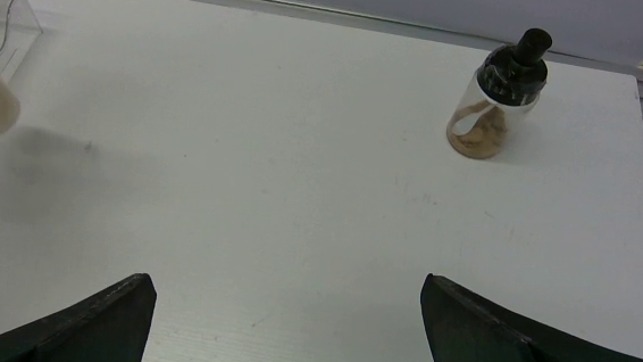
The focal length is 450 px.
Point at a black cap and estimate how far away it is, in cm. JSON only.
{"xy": [511, 76], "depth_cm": 40.4}
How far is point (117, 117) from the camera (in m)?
0.515
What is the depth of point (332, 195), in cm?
47.1
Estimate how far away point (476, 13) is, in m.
0.571
